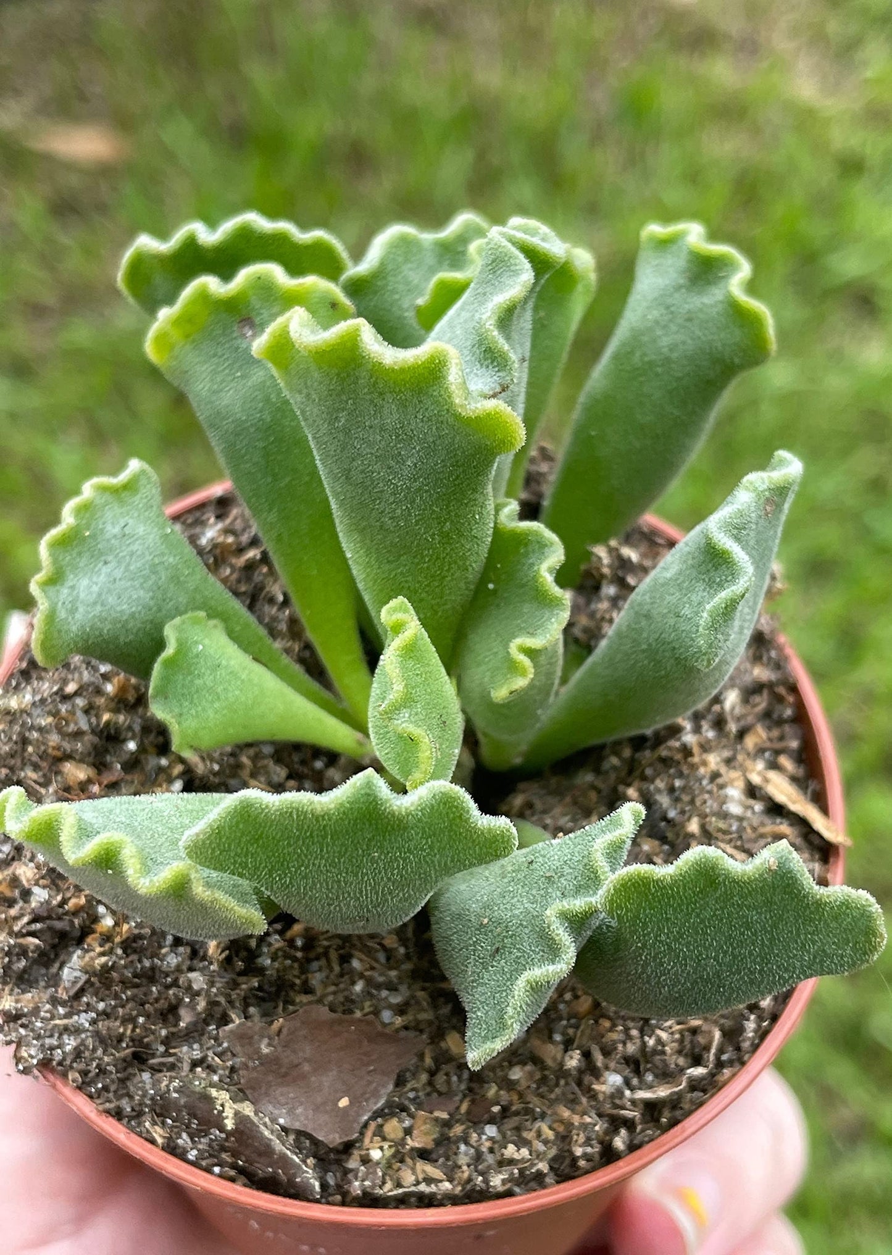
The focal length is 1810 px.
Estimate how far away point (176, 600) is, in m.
0.160
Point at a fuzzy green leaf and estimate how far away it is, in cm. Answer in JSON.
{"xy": [270, 446], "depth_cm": 16.2}
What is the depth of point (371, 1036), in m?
0.156
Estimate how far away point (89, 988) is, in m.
0.158
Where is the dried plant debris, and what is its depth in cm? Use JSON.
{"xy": [321, 1070], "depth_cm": 15.4}
